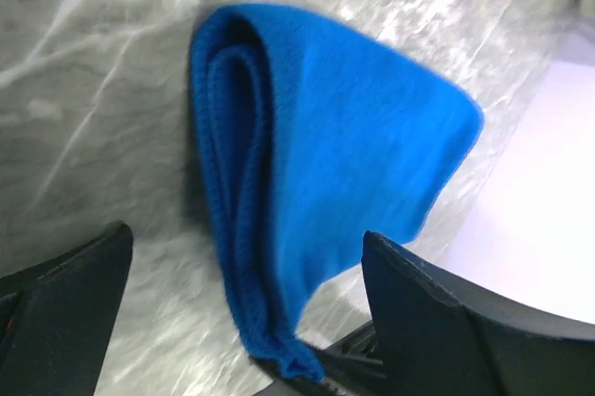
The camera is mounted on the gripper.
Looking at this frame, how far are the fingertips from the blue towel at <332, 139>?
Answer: 3.1 in
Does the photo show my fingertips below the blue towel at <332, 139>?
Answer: yes
